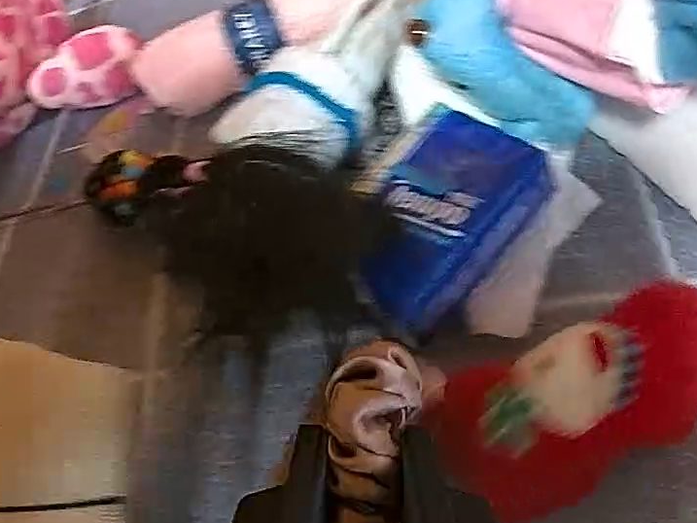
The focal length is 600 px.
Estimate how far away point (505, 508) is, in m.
0.15
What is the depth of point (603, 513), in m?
0.15
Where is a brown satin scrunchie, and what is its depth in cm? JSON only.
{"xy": [371, 412], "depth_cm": 11.7}
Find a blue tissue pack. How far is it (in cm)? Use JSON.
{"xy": [454, 208], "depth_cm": 18.2}
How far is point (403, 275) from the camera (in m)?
0.18
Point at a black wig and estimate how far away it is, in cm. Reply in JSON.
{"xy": [269, 237], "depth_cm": 17.5}
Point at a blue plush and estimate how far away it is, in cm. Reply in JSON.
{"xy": [571, 33], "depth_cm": 16.4}
